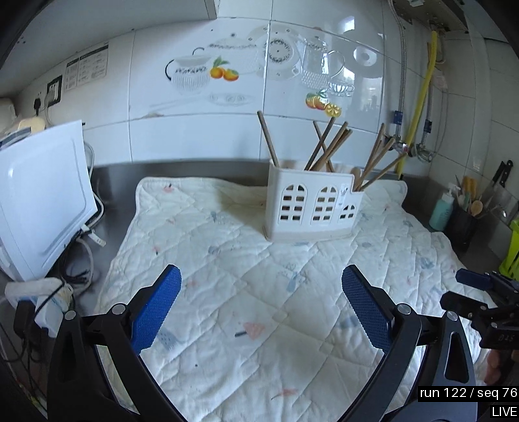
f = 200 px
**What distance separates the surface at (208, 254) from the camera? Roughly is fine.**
33 cm.

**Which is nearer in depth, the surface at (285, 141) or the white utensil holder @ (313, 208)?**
The white utensil holder @ (313, 208).

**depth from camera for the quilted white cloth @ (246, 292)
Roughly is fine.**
27 cm.

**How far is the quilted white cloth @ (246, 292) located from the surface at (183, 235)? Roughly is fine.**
18 cm.

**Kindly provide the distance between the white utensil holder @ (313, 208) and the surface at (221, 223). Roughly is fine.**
19 cm.

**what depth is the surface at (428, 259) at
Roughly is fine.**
33 cm.

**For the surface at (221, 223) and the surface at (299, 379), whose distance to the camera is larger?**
The surface at (221, 223).

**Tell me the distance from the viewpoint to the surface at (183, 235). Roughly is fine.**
37 cm.

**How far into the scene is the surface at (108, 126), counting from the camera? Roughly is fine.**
36 cm.

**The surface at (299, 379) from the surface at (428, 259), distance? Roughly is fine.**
38 cm.

